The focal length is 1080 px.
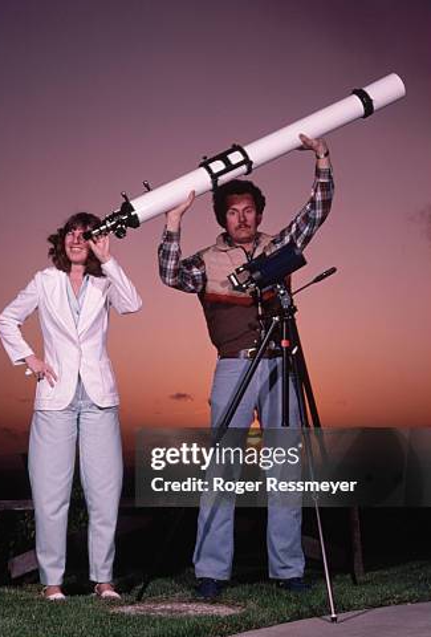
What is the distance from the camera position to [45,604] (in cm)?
439

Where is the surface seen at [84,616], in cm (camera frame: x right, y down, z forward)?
(-49, 112, 403)

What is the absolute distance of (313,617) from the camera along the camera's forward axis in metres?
3.99

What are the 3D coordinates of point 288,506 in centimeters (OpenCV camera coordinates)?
(30, 78, 445)

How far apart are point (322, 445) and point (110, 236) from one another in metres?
1.19

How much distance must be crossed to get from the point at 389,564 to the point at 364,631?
2.11 metres

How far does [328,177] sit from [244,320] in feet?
2.18

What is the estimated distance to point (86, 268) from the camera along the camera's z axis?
14.8ft

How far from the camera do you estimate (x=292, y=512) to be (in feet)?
14.6

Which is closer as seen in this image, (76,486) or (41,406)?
(41,406)

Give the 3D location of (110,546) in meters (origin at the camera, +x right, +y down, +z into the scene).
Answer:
(-0.44, 0.96, 4.52)

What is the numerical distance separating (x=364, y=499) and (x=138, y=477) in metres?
1.49

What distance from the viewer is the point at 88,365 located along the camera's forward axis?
14.5 feet

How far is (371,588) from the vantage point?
4673mm

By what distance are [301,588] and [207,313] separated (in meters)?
1.23

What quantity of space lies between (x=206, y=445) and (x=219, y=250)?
80cm

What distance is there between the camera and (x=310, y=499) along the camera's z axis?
458cm

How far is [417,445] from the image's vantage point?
4806mm

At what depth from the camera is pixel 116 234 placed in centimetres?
428
